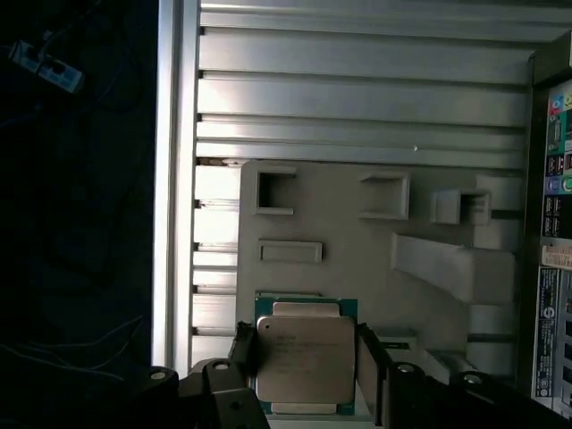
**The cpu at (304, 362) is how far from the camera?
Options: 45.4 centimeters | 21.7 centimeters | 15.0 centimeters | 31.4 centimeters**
15.0 centimeters

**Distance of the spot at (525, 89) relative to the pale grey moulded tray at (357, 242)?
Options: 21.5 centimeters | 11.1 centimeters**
21.5 centimeters

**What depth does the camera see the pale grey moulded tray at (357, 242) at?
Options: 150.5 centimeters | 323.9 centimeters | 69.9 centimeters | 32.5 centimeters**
32.5 centimeters

